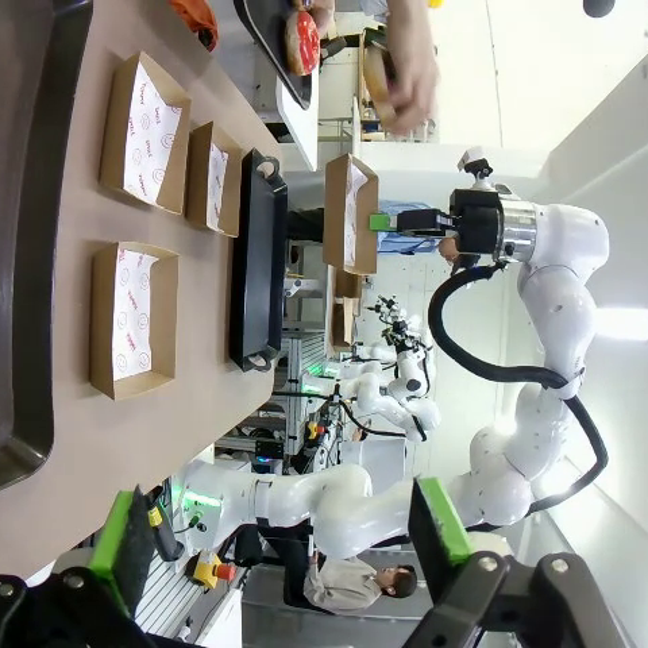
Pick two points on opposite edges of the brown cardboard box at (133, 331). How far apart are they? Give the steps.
Real span: about 15.7 cm
Edge pixels: (132, 396), (136, 244)
Apparent span = sqrt((136 - 132)^2 + (396 - 244)^2) = 152 px
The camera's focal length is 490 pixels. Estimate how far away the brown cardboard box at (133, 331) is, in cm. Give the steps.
Distance from the camera = focal length * real span / apparent span = 490 * 15.7 / 152 = 50.6 cm
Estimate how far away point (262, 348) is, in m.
0.959
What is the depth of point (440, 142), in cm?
427.9
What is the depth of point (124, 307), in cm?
48.6
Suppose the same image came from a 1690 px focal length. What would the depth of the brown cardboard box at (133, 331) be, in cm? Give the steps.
Distance from the camera = focal length * real span / apparent span = 1690 * 15.7 / 152 = 174.6 cm
